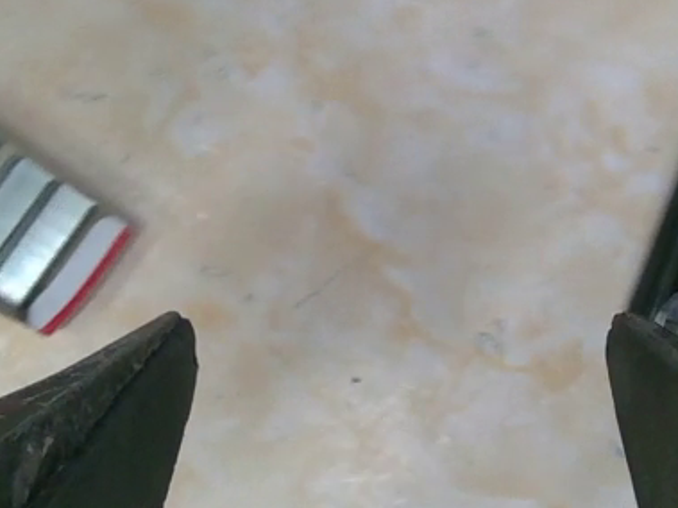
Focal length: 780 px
<question>How far is point (460, 369) located from point (460, 67)? (Unit: m) Tell me briefly.</question>
<answer>In the real scene, point (460, 369) and point (460, 67) are separated by 0.094 meters, point to point.</answer>
<question>How far away from the viewer does point (460, 67) sit? (Unit: m) Tell me briefly.</question>
<answer>Measured from the camera, point (460, 67) is 0.235 meters away.</answer>
<question>What's the depth of point (460, 369) in this frame? (Unit: m) Tell me briefly.</question>
<answer>Seen from the camera, point (460, 369) lies at a depth of 0.242 meters.</answer>
